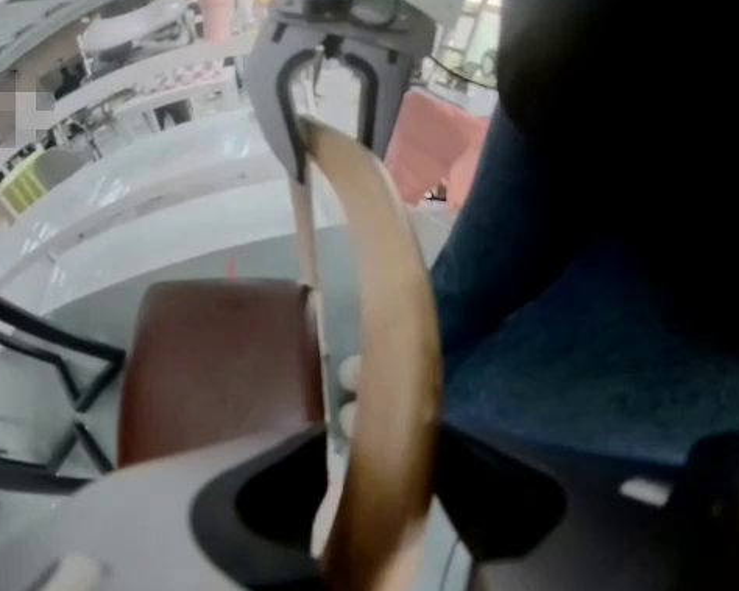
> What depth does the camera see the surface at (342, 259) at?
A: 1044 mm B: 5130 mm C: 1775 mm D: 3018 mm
A
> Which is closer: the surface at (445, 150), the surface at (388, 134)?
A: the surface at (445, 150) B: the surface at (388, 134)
B
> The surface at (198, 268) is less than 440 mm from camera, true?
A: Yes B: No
B
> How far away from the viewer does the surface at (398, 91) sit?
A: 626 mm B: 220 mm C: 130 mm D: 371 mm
C
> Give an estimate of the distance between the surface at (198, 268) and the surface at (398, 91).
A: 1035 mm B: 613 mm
A
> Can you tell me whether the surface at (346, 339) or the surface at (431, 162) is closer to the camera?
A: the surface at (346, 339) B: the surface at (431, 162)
A
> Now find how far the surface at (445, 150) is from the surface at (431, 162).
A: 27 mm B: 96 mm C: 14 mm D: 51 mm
B
